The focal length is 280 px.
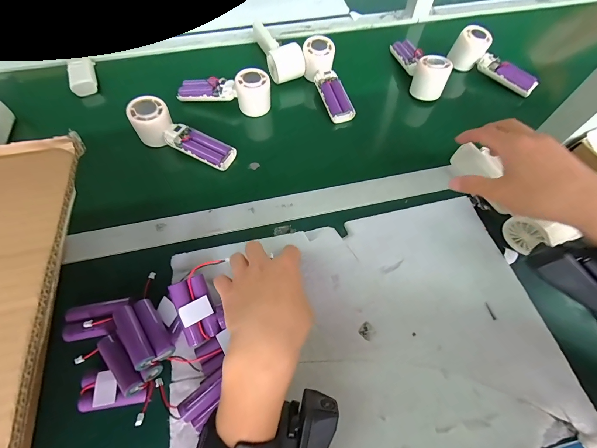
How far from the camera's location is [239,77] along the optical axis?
451mm

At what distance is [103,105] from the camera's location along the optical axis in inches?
20.90

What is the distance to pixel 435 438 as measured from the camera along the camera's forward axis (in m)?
0.26

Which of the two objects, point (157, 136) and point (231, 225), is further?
point (157, 136)

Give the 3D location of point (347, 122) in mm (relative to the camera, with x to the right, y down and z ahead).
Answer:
(86, -177, 487)

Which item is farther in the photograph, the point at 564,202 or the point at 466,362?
the point at 466,362

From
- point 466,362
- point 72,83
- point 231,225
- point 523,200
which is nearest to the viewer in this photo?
point 523,200

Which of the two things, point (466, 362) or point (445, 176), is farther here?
point (445, 176)

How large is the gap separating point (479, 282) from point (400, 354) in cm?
13.4

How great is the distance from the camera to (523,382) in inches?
11.28

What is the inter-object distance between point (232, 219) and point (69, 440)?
277mm

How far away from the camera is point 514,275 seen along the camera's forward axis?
332 millimetres

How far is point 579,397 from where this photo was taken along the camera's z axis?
0.28m

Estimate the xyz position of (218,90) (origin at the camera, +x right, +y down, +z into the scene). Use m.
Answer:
(-0.134, -0.225, 0.471)

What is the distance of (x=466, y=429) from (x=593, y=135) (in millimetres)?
385

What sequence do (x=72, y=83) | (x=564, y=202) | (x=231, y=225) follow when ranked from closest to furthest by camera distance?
(x=564, y=202), (x=231, y=225), (x=72, y=83)

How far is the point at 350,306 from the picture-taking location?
32.3 centimetres

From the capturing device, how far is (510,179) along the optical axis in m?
0.27

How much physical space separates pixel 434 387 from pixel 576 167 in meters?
0.24

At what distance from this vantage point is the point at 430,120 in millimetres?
640

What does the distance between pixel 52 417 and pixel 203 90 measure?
0.47 m

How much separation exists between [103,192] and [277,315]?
1.113 feet

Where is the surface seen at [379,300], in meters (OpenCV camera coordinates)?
(0.095, 0.089, 0.328)
